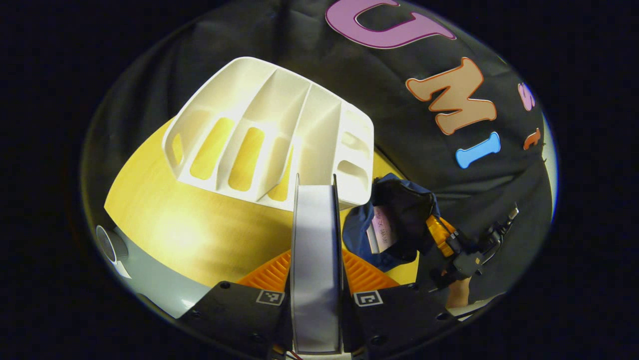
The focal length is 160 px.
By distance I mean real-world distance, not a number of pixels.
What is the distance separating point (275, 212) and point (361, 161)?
209mm

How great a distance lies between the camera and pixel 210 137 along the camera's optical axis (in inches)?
10.36

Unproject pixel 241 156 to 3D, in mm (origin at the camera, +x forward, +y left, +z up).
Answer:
(299, 162, 61)

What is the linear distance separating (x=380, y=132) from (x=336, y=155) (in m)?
0.421

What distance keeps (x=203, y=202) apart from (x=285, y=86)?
28.7 cm

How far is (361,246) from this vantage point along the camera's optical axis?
1.391 feet

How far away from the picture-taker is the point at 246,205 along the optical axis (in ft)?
0.889

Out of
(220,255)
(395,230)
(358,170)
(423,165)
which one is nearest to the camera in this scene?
(220,255)

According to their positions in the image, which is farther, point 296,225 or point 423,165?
point 423,165

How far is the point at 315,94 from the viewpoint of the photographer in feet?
0.913

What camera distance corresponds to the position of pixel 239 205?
0.263 m

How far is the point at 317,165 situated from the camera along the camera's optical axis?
307mm

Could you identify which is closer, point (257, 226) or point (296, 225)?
point (296, 225)

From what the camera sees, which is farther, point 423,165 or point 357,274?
point 423,165

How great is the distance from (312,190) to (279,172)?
104 mm

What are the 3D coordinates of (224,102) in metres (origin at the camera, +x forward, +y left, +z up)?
(0.267, 0.213, 0.202)

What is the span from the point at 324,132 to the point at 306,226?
258 mm

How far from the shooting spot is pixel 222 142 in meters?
0.277

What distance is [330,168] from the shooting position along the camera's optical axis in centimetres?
26.5

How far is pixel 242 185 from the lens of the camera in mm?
282

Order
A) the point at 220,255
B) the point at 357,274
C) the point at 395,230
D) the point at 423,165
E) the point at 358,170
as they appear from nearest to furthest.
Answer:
the point at 357,274, the point at 220,255, the point at 358,170, the point at 395,230, the point at 423,165

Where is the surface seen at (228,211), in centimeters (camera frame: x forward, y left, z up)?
(24.7, 16.3, -5.7)

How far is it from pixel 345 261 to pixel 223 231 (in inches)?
8.68
